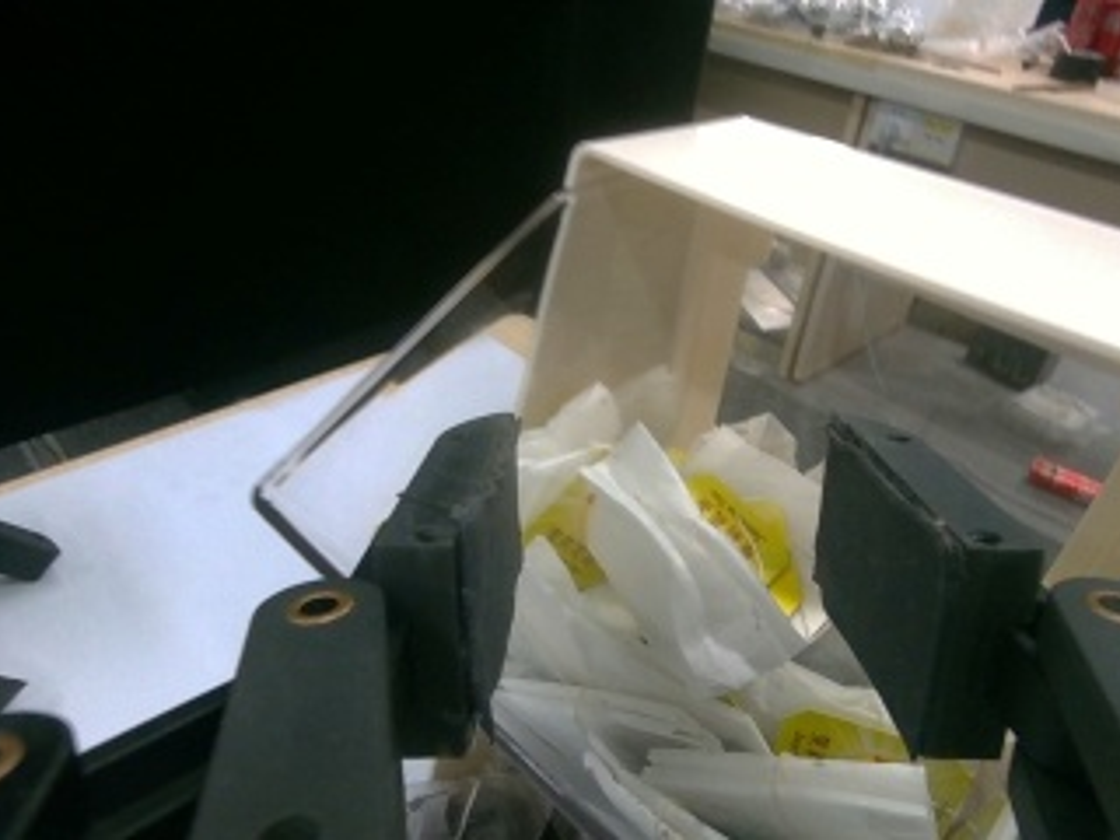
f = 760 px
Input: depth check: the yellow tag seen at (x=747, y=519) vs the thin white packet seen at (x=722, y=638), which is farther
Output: yellow tag
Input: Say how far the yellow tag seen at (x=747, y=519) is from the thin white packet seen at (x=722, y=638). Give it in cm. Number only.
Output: 6.5
